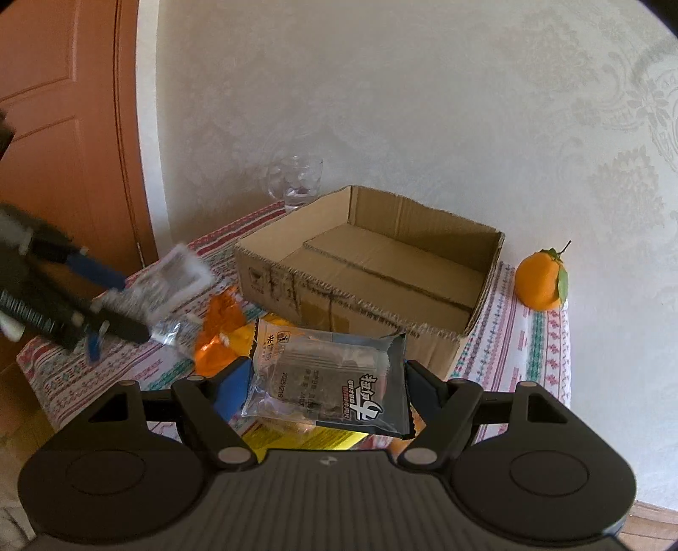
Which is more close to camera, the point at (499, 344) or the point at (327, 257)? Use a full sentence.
Comparing how far the point at (499, 344) and the point at (327, 257) are from the camera, the nearer is the point at (499, 344).

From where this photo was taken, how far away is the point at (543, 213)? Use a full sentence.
The point at (543, 213) sits 38.7 centimeters from the camera.

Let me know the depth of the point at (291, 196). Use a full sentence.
Along the camera's viewing axis, the point at (291, 196) is 57.0 centimeters out.

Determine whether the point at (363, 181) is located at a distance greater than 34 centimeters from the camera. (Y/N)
Y.

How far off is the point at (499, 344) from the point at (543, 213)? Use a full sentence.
The point at (543, 213) and the point at (499, 344) are 22.8 centimeters apart.

